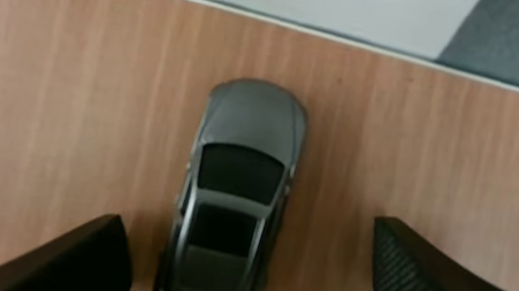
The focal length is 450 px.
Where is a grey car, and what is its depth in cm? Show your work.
Position in the image: (231, 206)
Endpoints: (178, 199), (279, 227)
Apparent span = √((279 - 178)² + (227 - 199)²) = 105 px
Real span ≈ 2.4 cm
Depth = focal length · real span / apparent span = 450 · 2.4 / 105 = 10.3 cm
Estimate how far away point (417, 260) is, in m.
0.084
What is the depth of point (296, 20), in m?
0.115
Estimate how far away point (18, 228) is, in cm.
11.0
